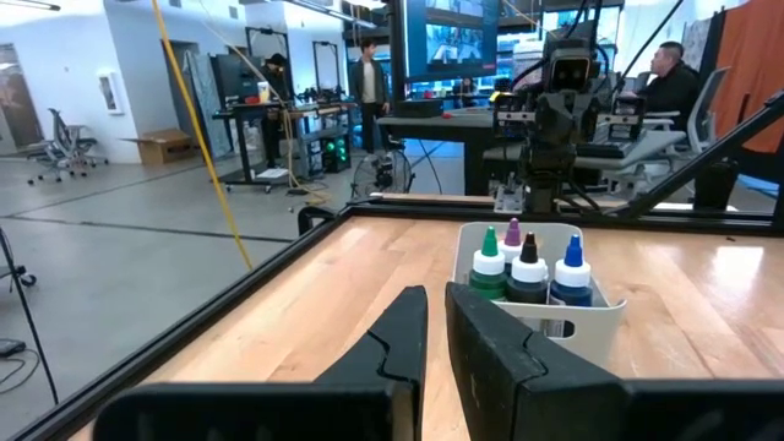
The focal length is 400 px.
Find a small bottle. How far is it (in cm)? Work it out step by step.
Location: (485, 276)
Opposite edges: (473, 262), (504, 262)
Apparent size = 504 - 473 = 31 px
True size ≈ 2.7 cm
Distance = focal length · true size / apparent size = 400 · 2.7 / 31 = 34.8 cm
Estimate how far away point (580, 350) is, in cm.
30.5
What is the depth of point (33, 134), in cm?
546.4
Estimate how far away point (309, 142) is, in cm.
507.9
